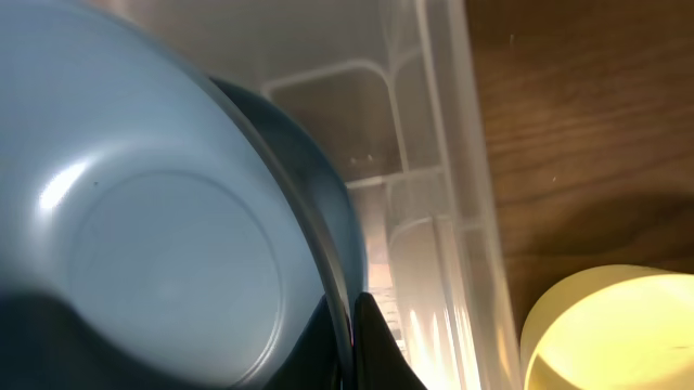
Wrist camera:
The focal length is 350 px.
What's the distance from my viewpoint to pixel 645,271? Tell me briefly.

Close to 19 centimetres.

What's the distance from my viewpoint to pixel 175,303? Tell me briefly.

Close to 14 centimetres.

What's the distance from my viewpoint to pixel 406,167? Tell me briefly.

Close to 21 centimetres.

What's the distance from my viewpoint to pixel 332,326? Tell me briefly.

Close to 7 centimetres.

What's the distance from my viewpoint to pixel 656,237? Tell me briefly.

Close to 19 centimetres.

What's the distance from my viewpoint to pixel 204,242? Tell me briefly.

Close to 14 centimetres.

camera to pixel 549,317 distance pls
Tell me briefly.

19 centimetres or so.

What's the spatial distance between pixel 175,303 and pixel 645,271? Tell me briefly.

Close to 23 centimetres.

